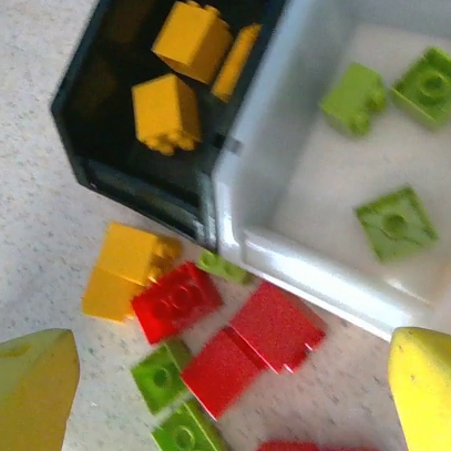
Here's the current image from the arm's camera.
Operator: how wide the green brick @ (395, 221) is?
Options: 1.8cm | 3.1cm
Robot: 3.1cm
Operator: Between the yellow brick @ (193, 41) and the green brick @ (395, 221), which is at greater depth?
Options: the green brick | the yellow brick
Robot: the yellow brick
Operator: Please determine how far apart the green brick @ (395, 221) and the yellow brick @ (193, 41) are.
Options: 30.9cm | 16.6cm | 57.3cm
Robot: 16.6cm
